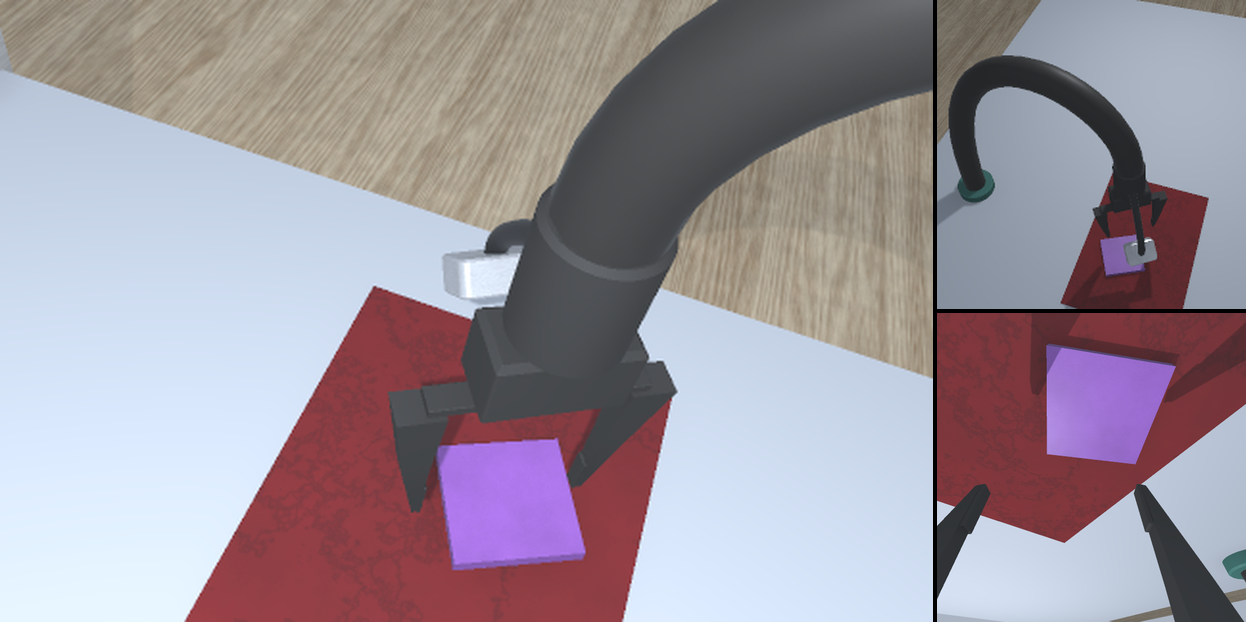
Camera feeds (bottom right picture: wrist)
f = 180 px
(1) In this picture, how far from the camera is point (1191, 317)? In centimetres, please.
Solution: 11.2 centimetres
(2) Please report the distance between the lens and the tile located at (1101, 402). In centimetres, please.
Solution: 13.7 centimetres
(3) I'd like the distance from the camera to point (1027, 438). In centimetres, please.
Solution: 16.6 centimetres
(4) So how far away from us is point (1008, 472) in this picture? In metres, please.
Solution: 0.194 metres
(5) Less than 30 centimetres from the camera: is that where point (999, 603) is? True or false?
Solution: False
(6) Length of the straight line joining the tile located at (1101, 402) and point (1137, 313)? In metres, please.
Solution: 0.056 metres
